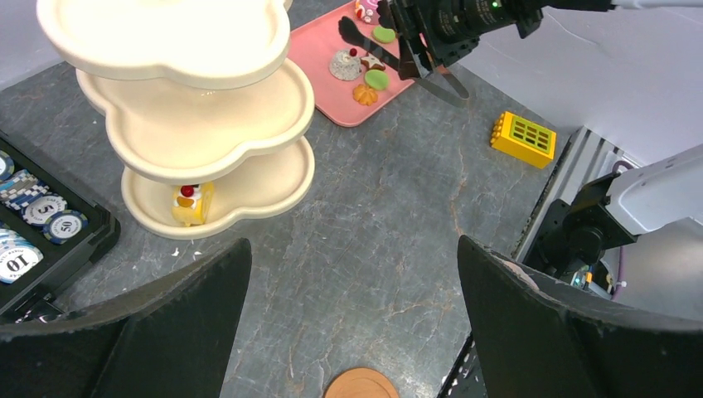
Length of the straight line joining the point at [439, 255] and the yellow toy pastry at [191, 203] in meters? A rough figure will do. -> 0.33 metres
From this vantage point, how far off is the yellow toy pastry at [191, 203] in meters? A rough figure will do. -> 0.41 metres
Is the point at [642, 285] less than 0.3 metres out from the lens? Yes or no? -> no
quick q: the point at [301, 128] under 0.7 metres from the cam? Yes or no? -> yes
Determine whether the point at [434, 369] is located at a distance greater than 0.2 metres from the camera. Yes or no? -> yes
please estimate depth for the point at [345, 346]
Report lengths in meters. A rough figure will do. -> 0.42 metres
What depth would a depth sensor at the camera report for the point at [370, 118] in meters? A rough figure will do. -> 0.60 metres
